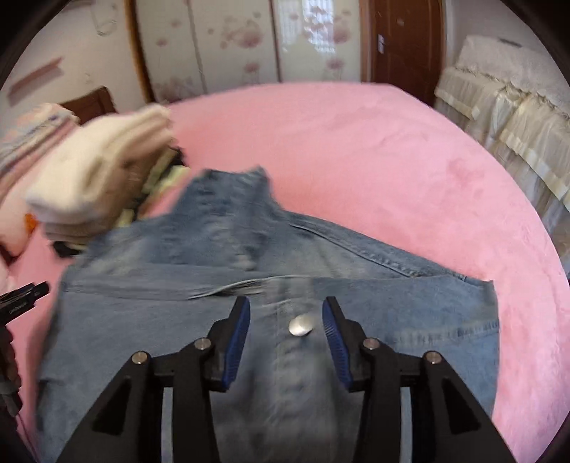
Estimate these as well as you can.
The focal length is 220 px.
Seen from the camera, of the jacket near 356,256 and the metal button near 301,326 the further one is the jacket.
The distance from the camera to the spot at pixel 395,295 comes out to 18 cm.
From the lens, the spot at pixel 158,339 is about 16 cm away.
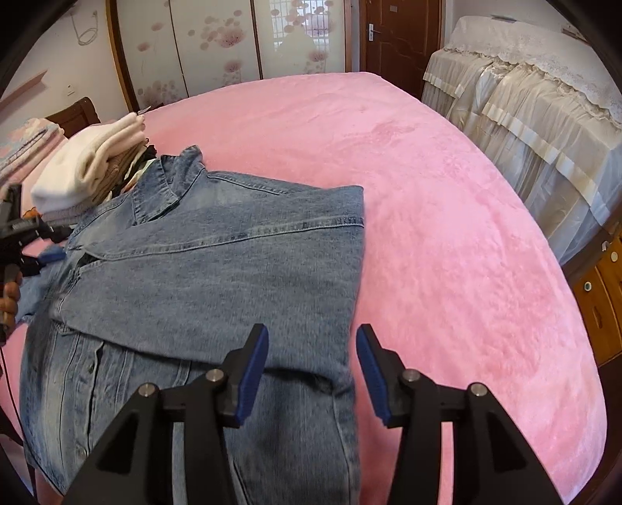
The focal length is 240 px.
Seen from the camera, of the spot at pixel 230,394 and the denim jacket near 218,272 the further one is the denim jacket near 218,272.
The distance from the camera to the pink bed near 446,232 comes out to 25 cm.
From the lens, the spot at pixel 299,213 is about 27 cm away.
